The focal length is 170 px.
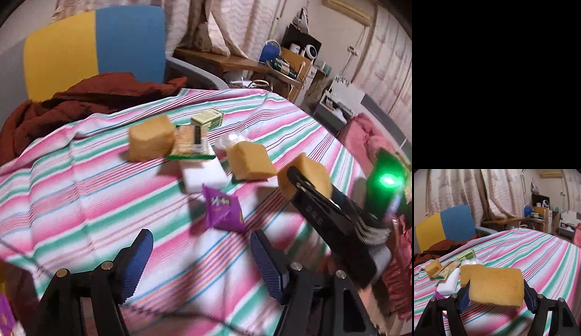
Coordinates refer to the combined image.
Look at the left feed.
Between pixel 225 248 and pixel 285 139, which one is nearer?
pixel 225 248

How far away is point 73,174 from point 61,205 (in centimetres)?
5.5

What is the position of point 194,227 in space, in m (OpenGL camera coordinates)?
(-0.013, -0.070, -0.191)

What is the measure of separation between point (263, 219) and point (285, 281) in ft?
0.52

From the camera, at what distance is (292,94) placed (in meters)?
1.74

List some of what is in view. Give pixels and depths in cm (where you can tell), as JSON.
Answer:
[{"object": "cracker packet", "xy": [189, 142], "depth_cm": 23.2}, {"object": "white block", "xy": [202, 172], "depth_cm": 23.0}, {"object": "green box", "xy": [207, 120], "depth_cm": 30.7}, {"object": "brown garment", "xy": [80, 99], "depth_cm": 33.8}, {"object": "purple snack packet", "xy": [222, 208], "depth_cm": 17.9}, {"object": "black cable", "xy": [177, 315]}]

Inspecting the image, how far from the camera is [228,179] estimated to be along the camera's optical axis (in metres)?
0.25

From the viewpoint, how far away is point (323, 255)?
0.18 m

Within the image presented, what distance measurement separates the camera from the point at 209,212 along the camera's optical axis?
175 millimetres

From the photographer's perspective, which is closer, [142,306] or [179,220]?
[142,306]

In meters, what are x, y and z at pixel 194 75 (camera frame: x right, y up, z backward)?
(-0.049, 0.417, -0.679)

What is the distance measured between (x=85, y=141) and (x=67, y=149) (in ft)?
0.13

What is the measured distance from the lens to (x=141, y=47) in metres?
0.66

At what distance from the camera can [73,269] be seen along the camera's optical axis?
118 millimetres

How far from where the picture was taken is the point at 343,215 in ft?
0.39

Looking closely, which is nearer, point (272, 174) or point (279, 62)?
point (272, 174)

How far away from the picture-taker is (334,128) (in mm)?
1850

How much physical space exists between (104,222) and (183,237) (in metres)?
0.10
